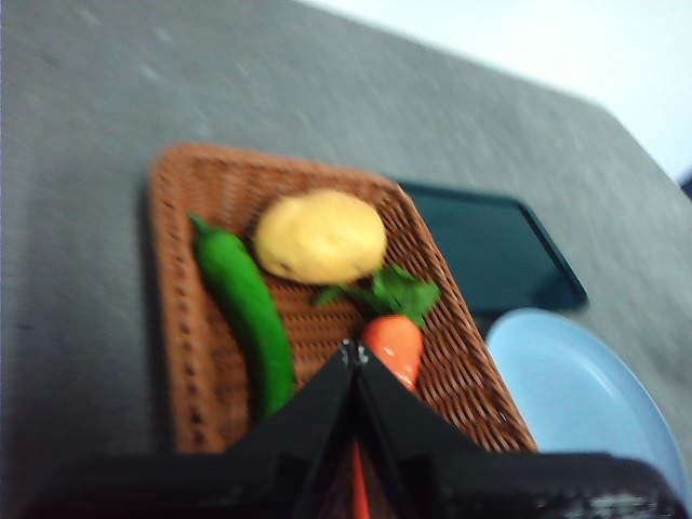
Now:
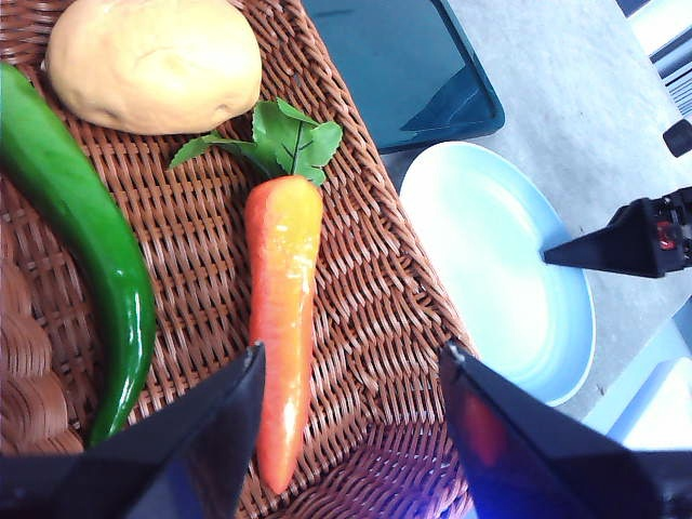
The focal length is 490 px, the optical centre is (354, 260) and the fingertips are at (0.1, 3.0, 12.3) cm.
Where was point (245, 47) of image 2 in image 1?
[376, 230]
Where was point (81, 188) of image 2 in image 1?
[263, 308]
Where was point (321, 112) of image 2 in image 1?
[424, 276]
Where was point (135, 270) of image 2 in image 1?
[286, 366]
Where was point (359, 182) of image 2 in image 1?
[451, 327]
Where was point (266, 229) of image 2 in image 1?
[377, 351]
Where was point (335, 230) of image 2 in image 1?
[430, 364]
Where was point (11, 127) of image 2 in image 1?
[228, 267]
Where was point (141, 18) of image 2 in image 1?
[316, 211]
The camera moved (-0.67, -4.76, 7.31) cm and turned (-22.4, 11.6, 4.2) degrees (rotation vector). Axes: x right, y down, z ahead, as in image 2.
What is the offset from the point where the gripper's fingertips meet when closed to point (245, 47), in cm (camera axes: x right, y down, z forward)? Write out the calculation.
In image 1: (376, 230)
Lens distortion: small
With the camera's turn undone = (376, 230) rotated by (22.4, -11.6, -4.2) degrees = (261, 22)
Disparity in y = 22 - 47 = -25 px
Pixels from centre = 22 - 260 = -238 px
Depth = (focal length * move down - pixels from centre * move ahead) / disparity = (490 * (-4.76) - (-238) * 7.31) / (-25) = (-2332.4 - (-1739.78)) / (-25) = -592.62 / (-25) = 23.7 cm
Right of the camera = (x - centre x) * depth / focal length = (245 - 354) * 23.7 / 490 = -5.3 cm
Down from the camera = (y - centre y) * depth / focal length = (47 - 260) * 23.7 / 490 = -10.3 cm
From the fingertips = (right, down, depth) - fingertips = (-5.3, -10.3, 23.7) - (0.1, 3.0, 12.3) = (-5.4, -13.3, 11.4) cm
Is that point where the fingertips would close? no
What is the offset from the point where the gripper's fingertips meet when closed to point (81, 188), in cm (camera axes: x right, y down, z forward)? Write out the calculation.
In image 1: (263, 308)
Lens distortion: small
With the camera's turn undone = (263, 308) rotated by (22.4, -11.6, -4.2) degrees = (145, 120)
Disparity in y = 120 - 188 = -68 px
Pixels from centre = 120 - 260 = -140 px
Depth = (focal length * move down - pixels from centre * move ahead) / disparity = (490 * (-4.76) - (-140) * 7.31) / (-68) = (-2332.4 - (-1023.4)) / (-68) = -1309 / (-68) = 19.2 cm
Right of the camera = (x - centre x) * depth / focal length = (81 - 354) * 19.2 / 490 = -10.7 cm
Down from the camera = (y - centre y) * depth / focal length = (188 - 260) * 19.2 / 490 = -2.8 cm
From the fingertips = (right, down, depth) - fingertips = (-10.7, -2.8, 19.2) - (0.1, 3.0, 12.3) = (-10.8, -5.8, 6.9) cm
Is that point where the fingertips would close? no
